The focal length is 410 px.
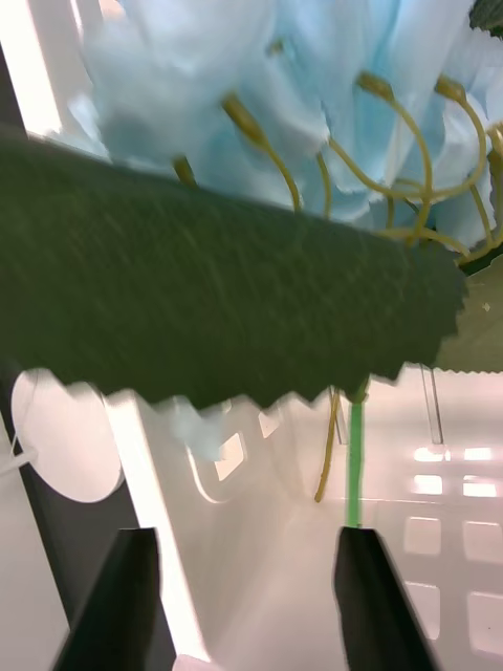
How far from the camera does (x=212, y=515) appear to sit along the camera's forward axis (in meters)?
0.176

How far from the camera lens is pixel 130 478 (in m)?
0.160

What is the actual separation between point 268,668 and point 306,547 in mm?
61

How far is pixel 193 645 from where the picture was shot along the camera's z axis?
0.163 m

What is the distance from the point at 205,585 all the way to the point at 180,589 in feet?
0.038

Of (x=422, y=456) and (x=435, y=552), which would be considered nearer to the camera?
(x=435, y=552)

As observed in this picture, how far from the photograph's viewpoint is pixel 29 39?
0.132 m

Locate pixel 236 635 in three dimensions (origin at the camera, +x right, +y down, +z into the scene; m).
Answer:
(-0.005, 0.122, 0.166)

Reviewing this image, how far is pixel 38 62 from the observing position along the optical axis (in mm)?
133

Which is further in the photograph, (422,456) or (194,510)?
(422,456)

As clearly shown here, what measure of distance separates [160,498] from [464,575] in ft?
0.418

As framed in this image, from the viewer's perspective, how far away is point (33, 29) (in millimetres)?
130

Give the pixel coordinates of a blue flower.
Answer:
(261, 94)

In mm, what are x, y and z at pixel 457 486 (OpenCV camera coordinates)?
(103, 75, 201)

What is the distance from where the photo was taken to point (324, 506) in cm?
22.7

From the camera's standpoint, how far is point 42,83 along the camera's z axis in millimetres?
135

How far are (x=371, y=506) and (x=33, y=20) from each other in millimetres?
246

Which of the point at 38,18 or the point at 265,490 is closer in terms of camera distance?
the point at 38,18
